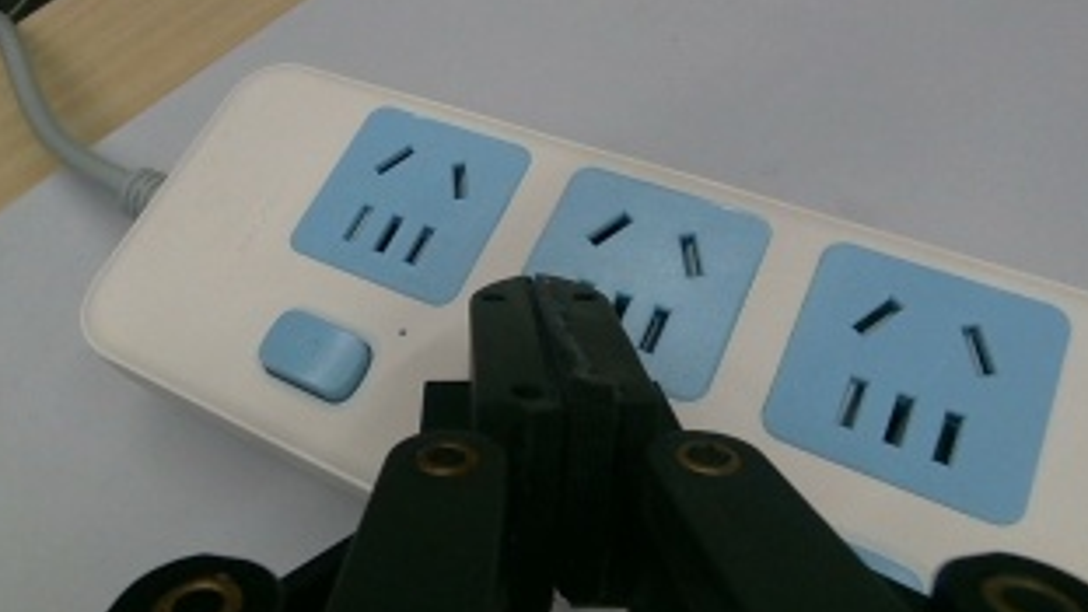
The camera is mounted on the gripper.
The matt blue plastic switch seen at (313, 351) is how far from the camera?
About 123 mm.
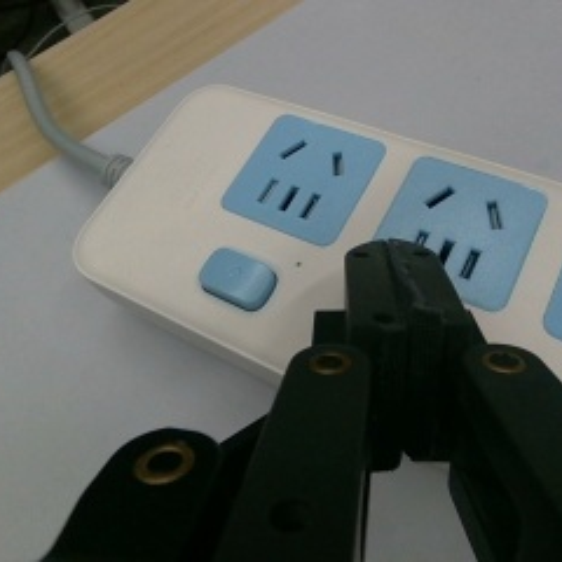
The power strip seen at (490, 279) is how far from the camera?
About 113 mm.
